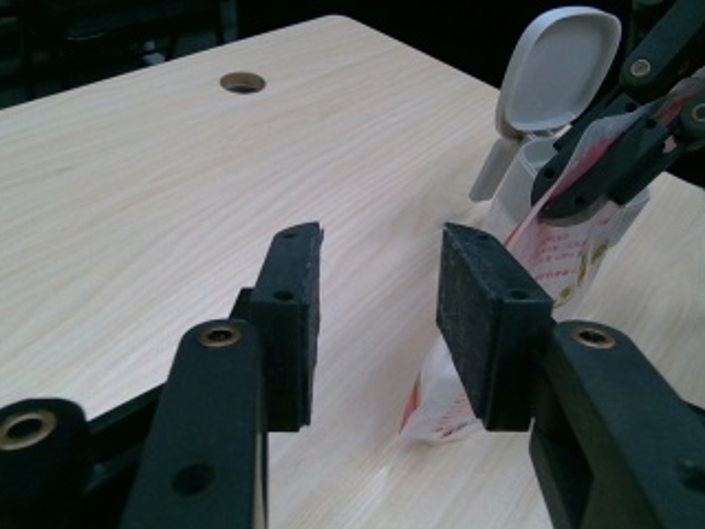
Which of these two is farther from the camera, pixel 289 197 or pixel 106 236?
pixel 289 197

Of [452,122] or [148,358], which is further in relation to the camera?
[452,122]

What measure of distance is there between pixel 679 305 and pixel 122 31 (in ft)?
3.861

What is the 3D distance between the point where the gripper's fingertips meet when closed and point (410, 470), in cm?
18.5

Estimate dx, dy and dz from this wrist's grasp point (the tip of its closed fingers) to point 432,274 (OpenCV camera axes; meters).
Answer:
(0.052, 0.000, 0.252)

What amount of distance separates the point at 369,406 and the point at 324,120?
314 millimetres

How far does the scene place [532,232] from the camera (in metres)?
0.161

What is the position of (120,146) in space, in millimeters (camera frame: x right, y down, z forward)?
(-204, -103, 417)

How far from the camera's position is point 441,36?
113.4 centimetres

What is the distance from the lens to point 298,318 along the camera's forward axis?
0.260 feet

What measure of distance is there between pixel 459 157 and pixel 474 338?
1.376 ft

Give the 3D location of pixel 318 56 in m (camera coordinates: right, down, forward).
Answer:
(-0.042, -0.257, 0.588)

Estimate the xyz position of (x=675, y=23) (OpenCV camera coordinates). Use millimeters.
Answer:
(94, -70, 138)

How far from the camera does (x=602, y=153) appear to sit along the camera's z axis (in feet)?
0.474

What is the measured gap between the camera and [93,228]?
34.9 centimetres

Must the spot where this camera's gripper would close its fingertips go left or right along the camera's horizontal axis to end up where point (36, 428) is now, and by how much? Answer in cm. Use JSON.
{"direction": "left", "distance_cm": 4.7}

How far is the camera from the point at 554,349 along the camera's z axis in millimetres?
72

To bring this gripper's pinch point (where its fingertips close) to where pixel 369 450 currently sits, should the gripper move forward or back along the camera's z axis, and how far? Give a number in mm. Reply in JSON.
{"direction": "forward", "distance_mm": 154}

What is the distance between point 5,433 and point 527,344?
0.073 meters

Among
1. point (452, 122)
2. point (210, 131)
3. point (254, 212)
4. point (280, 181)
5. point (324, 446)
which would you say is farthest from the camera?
point (452, 122)

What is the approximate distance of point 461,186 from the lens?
1.465 feet

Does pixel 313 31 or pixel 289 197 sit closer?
pixel 289 197

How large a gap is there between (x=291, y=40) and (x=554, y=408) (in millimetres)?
630

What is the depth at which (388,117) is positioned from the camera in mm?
512

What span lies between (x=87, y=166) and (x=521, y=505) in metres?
0.400

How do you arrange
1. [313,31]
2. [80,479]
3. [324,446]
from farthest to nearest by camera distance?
1. [313,31]
2. [324,446]
3. [80,479]

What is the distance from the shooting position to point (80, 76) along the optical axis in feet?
4.081
